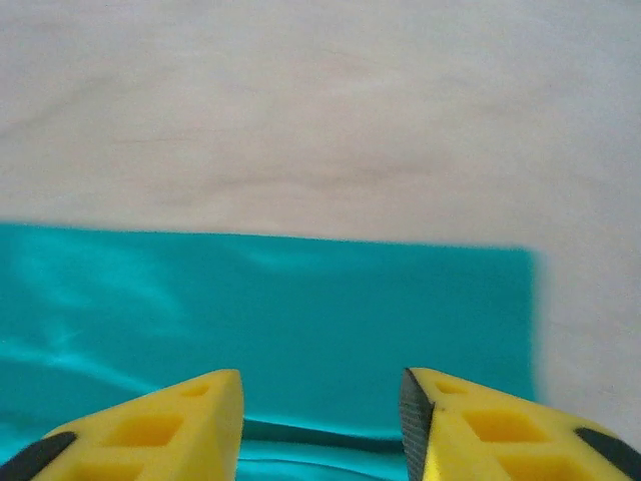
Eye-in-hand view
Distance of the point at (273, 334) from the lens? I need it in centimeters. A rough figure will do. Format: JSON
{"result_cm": 23}

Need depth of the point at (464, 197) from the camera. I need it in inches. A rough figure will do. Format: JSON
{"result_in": 9}

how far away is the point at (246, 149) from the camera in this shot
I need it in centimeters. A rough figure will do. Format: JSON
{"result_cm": 27}

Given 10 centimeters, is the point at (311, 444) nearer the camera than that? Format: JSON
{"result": false}

